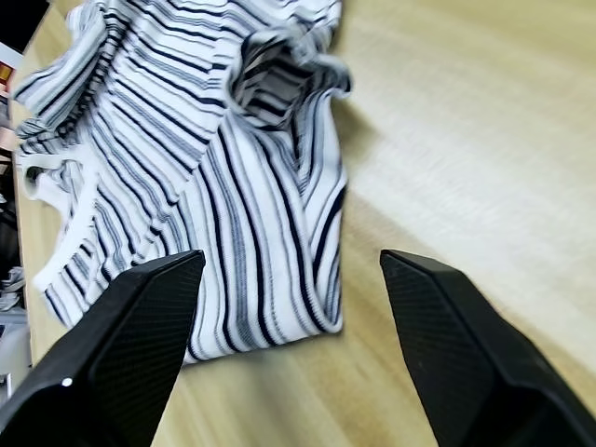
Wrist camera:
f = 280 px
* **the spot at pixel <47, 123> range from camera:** 24 centimetres
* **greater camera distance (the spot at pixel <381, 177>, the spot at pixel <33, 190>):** the spot at pixel <33, 190>
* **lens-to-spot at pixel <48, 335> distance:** 20 centimetres
